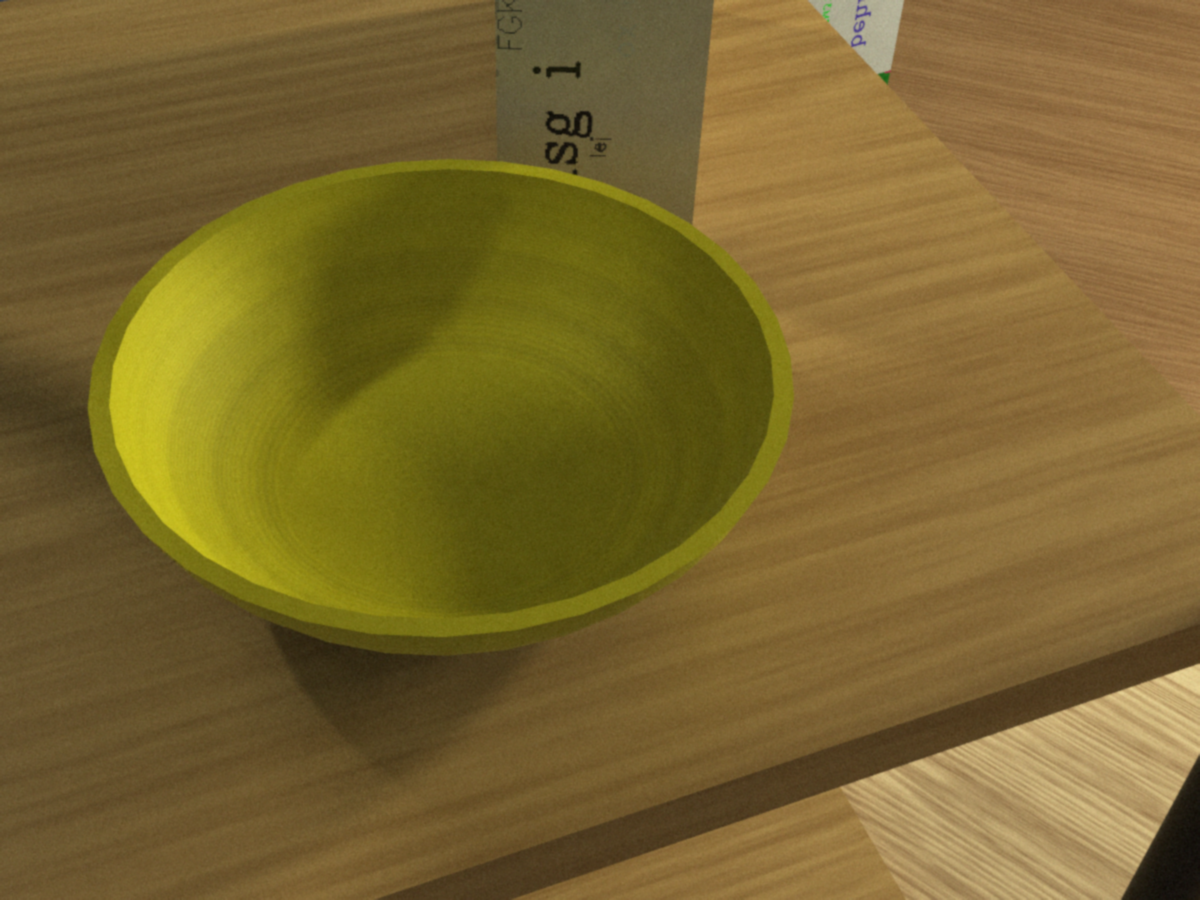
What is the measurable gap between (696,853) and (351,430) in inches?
9.37

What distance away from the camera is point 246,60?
34.4 cm

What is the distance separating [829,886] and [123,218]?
0.272 m

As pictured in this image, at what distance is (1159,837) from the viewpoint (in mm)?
308

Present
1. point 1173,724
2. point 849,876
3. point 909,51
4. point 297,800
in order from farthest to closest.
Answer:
point 909,51, point 1173,724, point 849,876, point 297,800

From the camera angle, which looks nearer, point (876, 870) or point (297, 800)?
point (297, 800)

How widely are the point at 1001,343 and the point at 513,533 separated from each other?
101 millimetres

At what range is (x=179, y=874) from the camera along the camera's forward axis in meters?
0.206

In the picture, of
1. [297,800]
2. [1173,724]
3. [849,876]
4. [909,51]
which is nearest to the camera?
[297,800]

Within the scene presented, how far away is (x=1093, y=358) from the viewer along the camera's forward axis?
0.932 ft

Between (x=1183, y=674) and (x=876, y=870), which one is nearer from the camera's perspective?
(x=876, y=870)

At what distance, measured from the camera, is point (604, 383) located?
0.874 ft

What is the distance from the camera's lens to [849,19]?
55.4 centimetres

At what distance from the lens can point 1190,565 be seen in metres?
0.250

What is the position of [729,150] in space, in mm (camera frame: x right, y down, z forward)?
(27, -62, 326)

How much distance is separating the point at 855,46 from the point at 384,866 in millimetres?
426

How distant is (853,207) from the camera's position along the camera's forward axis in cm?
31.4

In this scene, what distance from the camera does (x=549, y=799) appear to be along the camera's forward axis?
0.216m

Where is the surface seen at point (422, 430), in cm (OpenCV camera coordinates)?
(-2.9, -0.3, 25.9)

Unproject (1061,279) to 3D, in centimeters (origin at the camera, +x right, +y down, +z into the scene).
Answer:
(8.8, -3.2, 30.0)

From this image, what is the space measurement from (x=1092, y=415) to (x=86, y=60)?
0.730ft

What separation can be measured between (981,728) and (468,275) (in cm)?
11.5

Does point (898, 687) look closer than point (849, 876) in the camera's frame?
Yes
